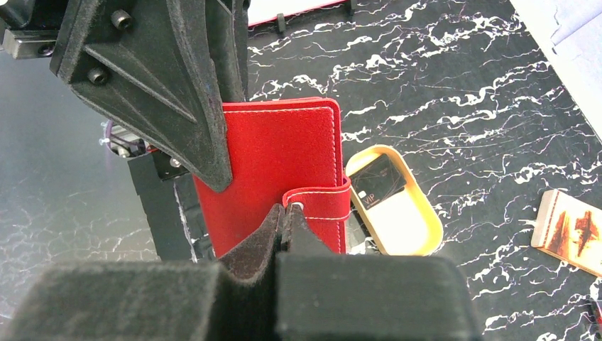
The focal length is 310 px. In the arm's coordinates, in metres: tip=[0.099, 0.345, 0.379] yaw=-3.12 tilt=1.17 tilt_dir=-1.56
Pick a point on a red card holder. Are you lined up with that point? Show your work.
Red card holder: pixel (282, 134)
Spot straight below the gripper: (287, 250)
Gap right in the picture ≈ 0.000 m
Gap up in the picture ≈ 0.028 m
Picture right, in the arm's axes = (cos(yaw), sin(yaw)) = (cos(-3.12), sin(-3.12)) = (-1.000, -0.022)
Picture up, in the arm's axes = (-sin(yaw), cos(yaw)) = (0.022, -1.000)
Move = gap right · picture right + gap up · picture up = 0.000 · (-1.000, -0.022) + 0.028 · (0.022, -1.000) = (0.001, -0.028) m
Goal = tip + move = (0.099, 0.345) + (0.001, -0.028) = (0.100, 0.317) m
Distance to move = √(0.001² + (-0.028)²) = 0.028 m
Lined up (within 0.02 m)? 0.028 ≥ 0.02, so no
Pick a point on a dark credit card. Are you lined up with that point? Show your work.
Dark credit card: pixel (379, 181)
Spot straight below the gripper: (287, 250)
Gap right in the picture ≈ 0.150 m
Gap up in the picture ≈ 0.107 m
Picture right, in the arm's axes = (cos(yaw), sin(yaw)) = (cos(-3.12), sin(-3.12)) = (-1.000, -0.022)
Picture up, in the arm's axes = (-sin(yaw), cos(yaw)) = (0.022, -1.000)
Move = gap right · picture right + gap up · picture up = 0.150 · (-1.000, -0.022) + 0.107 · (0.022, -1.000) = (-0.148, -0.110) m
Goal = tip + move = (0.099, 0.345) + (-0.148, -0.110) = (-0.049, 0.235) m
Distance to move = √((-0.148)² + (-0.110)²) = 0.184 m
Lined up (within 0.02 m)? 0.184 ≥ 0.02, so no
